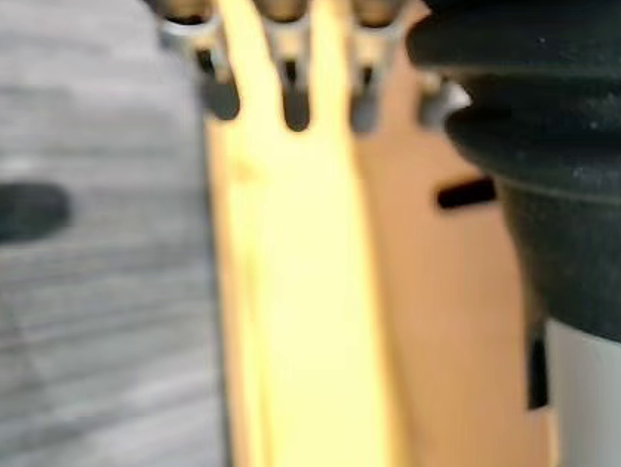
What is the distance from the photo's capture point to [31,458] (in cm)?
48.0

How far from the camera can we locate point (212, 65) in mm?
163

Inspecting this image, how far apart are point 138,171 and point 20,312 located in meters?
0.20

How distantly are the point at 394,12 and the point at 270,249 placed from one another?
33.2 centimetres

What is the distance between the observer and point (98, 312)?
526mm

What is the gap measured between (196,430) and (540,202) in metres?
0.58

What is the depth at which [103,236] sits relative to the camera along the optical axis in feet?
1.76

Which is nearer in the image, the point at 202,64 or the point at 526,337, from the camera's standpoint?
the point at 526,337

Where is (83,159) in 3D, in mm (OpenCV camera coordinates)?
(-267, -87, 533)

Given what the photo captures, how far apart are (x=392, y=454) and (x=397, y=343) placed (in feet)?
0.38

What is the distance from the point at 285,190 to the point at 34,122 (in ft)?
0.99

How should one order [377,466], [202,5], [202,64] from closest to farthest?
1. [202,5]
2. [202,64]
3. [377,466]

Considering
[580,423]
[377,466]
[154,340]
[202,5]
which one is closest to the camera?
[580,423]

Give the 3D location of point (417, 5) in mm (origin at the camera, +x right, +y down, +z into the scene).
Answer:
(25, -52, 102)

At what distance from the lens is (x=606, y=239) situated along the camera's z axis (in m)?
0.06

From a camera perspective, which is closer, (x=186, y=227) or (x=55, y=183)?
(x=55, y=183)

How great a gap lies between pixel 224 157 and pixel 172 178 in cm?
18.0

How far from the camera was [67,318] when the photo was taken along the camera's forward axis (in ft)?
1.67

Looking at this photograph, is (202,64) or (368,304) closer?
(202,64)

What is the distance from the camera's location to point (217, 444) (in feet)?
1.90

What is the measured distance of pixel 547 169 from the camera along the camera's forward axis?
6.0 cm

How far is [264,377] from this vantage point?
0.42 metres

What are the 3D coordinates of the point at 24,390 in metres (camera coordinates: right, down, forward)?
(-0.298, 0.164, 0.482)
